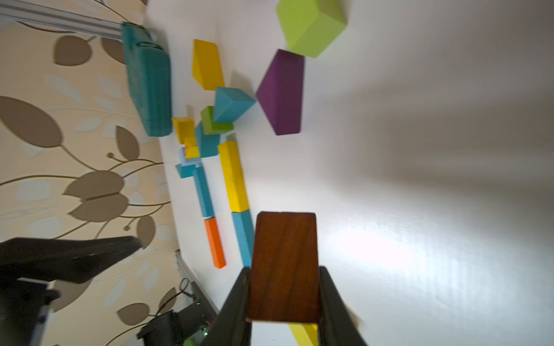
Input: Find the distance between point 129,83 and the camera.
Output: 517 millimeters
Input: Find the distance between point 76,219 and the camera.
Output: 550 millimeters
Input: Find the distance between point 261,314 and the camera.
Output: 78 millimeters
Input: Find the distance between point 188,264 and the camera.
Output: 501 millimeters
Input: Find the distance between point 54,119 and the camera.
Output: 517 millimeters
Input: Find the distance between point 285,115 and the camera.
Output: 150 millimeters
